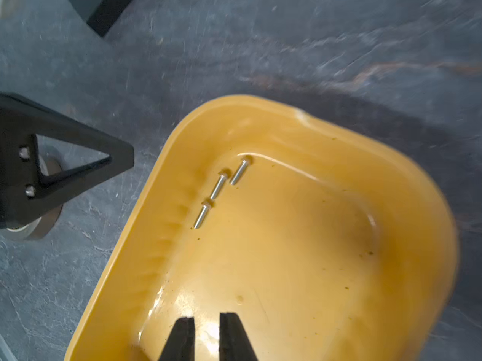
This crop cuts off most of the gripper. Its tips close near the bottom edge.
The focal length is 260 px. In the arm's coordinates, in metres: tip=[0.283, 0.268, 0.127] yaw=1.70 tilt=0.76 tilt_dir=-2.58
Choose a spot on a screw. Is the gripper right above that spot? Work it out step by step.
Screw: at (206, 204)
Where the gripper would land: (261, 293)
Gap right in the picture ≈ -0.044 m
Gap up in the picture ≈ 0.066 m
Picture right, in the arm's axes = (cos(yaw), sin(yaw)) = (cos(1.70), sin(1.70)) = (-0.129, 0.992)
Picture up, in the arm's axes = (-sin(yaw), cos(yaw)) = (-0.992, -0.129)
Move = gap right × picture right + gap up × picture up = -0.044 × (-0.129, 0.992) + 0.066 × (-0.992, -0.129) = (-0.060, -0.052) m
New position = tip + move = (0.283, 0.268) + (-0.060, -0.052) = (0.223, 0.216) m
Distance to move = √((-0.060)² + (-0.052)²) = 0.079 m
Lined up (within 0.02 m)? 0.079 ≥ 0.02, so no
